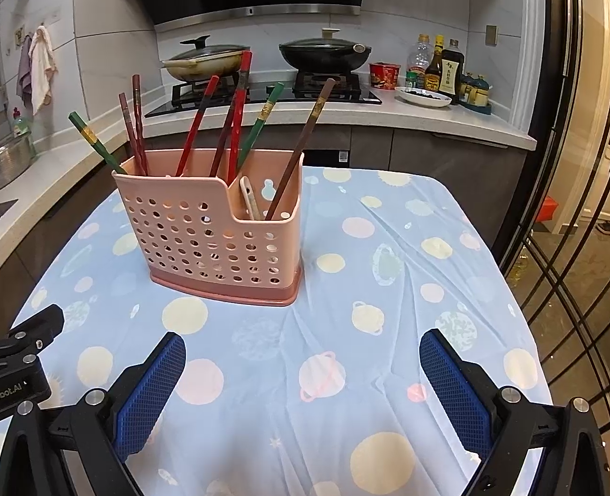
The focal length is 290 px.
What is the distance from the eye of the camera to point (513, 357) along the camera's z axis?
0.24 meters

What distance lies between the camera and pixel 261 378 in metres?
0.24

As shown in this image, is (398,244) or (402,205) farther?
(402,205)

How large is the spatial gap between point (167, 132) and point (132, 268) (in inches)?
22.05

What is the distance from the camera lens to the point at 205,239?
0.26 metres

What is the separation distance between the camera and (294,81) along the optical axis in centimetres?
111.4

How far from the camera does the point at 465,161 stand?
788mm

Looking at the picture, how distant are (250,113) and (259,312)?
0.60m

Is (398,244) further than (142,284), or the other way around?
(398,244)

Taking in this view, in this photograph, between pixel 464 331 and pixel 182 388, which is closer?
pixel 182 388

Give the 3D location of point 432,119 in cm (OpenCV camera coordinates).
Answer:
(35.6, -36.0, 70.3)

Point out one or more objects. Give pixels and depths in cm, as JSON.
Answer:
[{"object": "pale spoon handle", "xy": [251, 197], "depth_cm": 28.6}]

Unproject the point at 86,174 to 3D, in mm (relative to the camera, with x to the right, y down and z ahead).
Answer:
(-551, -191, 567)

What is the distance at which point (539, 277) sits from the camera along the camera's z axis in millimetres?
818

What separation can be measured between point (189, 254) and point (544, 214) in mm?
1481

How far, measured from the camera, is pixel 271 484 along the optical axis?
0.17 m

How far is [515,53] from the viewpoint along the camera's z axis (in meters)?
0.66

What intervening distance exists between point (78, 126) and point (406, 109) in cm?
82.0
